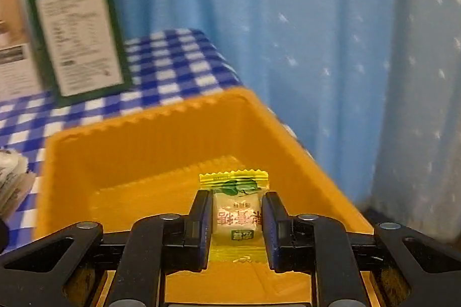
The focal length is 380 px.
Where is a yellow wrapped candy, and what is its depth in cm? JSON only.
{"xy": [235, 215], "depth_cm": 13.5}
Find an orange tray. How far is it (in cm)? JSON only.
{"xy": [157, 145], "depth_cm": 36.8}
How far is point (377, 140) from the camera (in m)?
1.050
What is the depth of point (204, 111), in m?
0.374
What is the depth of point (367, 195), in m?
1.169
